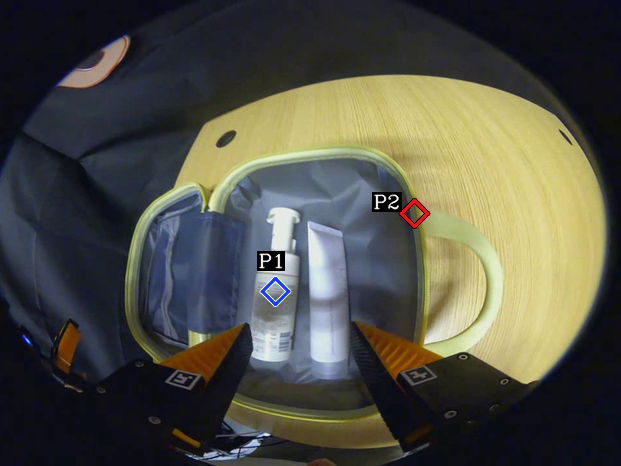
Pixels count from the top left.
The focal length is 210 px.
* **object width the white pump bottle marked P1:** 2 in
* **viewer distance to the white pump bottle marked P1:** 8 in
